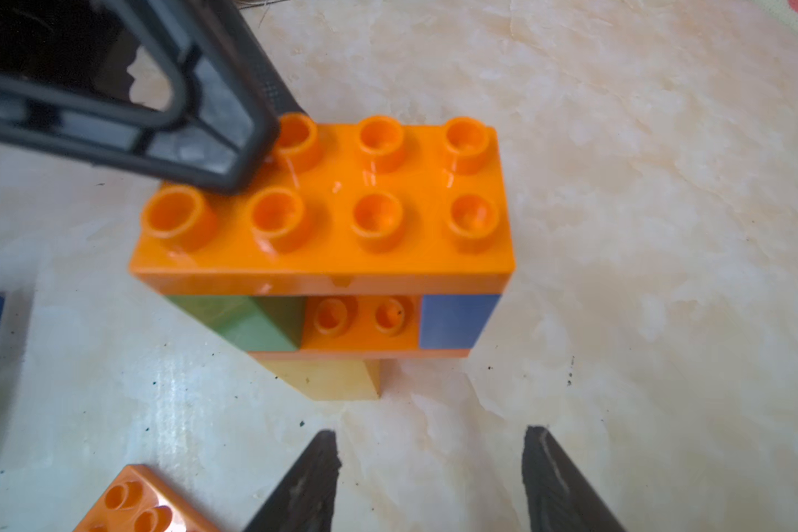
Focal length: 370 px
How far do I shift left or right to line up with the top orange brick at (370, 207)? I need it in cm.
Left 1.0 centimeters
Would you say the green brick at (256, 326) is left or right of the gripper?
Left
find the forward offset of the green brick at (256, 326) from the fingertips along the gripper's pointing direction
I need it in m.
About 0.005 meters
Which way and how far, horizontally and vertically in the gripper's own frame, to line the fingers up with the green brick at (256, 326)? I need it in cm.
Left 4.0 centimeters / up 3.3 centimeters
